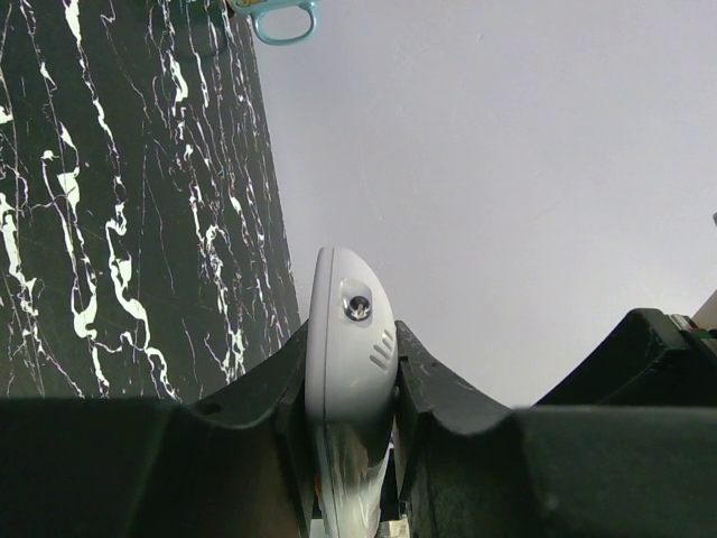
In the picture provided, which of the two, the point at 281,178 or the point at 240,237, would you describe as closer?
the point at 240,237

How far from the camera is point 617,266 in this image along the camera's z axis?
2.304 feet

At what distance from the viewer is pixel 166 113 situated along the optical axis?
359mm

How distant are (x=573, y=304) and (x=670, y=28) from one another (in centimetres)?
42.7

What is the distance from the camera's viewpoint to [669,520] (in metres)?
0.029

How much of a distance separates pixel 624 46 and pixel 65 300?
762 mm

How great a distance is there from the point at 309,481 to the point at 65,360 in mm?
198

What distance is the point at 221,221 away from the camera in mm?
442

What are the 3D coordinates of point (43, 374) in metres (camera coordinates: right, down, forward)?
(-0.157, 0.050, 0.214)

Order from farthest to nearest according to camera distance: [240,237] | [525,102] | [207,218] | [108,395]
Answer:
[525,102], [240,237], [207,218], [108,395]

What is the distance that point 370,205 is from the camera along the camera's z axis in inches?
28.12

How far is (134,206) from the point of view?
30.3cm

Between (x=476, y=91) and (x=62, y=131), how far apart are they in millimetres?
580

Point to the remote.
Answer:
[350,337]

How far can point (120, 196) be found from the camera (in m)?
0.289

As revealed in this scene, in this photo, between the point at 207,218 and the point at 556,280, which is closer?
the point at 207,218

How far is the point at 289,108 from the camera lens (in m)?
0.688

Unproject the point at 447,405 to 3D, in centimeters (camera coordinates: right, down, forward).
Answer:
(1.5, 2.3, 7.7)
